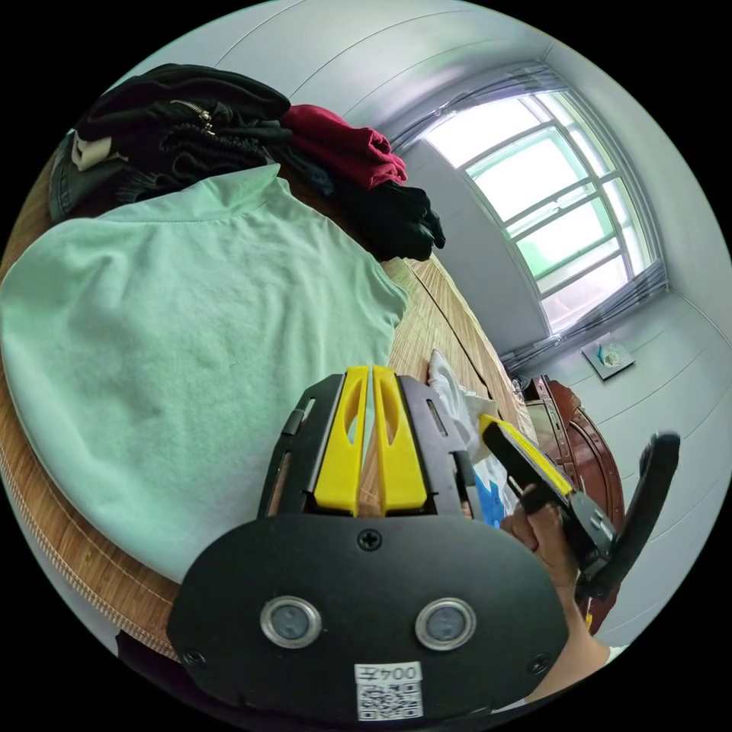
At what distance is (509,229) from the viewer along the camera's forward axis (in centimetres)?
171.3

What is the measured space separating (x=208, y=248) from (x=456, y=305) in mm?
1195

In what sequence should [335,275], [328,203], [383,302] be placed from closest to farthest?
[335,275], [383,302], [328,203]

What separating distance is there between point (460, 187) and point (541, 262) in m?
1.238

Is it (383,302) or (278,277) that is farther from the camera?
(383,302)

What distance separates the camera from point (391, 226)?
17.04 inches

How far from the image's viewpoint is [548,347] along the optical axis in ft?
6.990

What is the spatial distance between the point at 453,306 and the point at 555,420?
5.320ft

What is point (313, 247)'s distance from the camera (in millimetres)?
263

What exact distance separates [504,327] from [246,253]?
2.810 m

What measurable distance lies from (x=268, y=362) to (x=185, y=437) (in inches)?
3.41

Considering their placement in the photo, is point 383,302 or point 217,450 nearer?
point 217,450

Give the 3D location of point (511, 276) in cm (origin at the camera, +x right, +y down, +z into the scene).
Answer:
(160.9, -107.0, 195.2)

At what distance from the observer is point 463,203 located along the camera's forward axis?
168.2 cm

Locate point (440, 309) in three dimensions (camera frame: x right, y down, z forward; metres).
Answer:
(0.257, -0.222, 0.715)

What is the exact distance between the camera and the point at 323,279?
258 mm

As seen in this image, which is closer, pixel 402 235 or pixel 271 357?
pixel 271 357

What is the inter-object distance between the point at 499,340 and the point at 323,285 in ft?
9.089

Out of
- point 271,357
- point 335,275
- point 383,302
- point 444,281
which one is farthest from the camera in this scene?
point 444,281

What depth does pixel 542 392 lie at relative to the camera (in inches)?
73.31

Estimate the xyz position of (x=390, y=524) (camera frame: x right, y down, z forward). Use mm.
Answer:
(6, 41, 49)

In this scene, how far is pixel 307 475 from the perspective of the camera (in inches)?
2.60

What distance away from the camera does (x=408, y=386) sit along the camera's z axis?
0.105m
